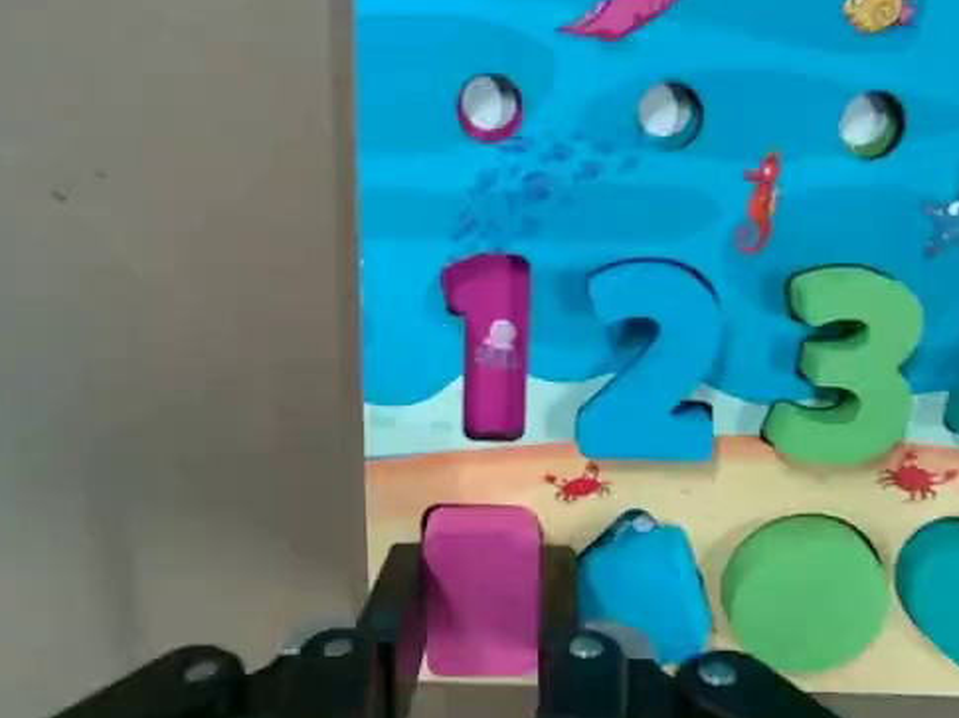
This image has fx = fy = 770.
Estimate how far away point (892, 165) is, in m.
0.145
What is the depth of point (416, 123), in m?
0.143
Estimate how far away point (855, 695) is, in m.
0.181
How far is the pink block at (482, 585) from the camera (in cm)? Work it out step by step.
Physical size ≈ 3.4 cm
Endpoints: (482, 507), (482, 675)
Size in pixels = 675 - 507 = 168 px
Depth = focal length · physical size / size in pixels = 770 · 3.4 / 168 = 15.6 cm
